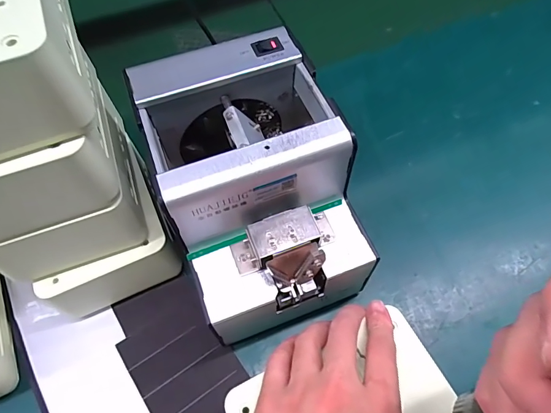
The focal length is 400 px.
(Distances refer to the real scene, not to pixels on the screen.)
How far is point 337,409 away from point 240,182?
136mm

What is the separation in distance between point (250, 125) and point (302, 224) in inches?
3.33

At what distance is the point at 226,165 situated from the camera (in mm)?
240

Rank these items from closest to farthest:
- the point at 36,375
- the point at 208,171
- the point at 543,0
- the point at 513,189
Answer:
the point at 208,171 < the point at 36,375 < the point at 513,189 < the point at 543,0

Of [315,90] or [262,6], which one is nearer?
[315,90]

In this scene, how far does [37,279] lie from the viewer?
30.0 centimetres

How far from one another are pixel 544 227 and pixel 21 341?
18.81 inches

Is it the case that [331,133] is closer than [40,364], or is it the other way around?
[331,133]

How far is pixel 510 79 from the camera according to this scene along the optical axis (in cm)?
46.4

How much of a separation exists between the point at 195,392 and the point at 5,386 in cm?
14.3

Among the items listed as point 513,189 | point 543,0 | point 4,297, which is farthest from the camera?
point 543,0

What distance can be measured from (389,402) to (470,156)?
29.4 cm

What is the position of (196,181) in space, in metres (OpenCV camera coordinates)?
(-0.047, -0.015, 0.237)

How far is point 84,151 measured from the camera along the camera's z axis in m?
0.225

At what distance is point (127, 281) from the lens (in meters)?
0.327

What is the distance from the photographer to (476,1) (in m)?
0.549

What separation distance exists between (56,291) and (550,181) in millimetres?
458

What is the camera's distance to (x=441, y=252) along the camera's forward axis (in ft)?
1.206

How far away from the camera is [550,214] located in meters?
0.385

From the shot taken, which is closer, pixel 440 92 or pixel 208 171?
pixel 208 171

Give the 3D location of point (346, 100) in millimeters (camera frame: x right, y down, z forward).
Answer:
(82, -122, 462)

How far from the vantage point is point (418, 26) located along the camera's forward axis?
1.744ft

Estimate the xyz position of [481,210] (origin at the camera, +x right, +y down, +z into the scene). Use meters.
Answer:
(0.199, 0.004, 0.385)
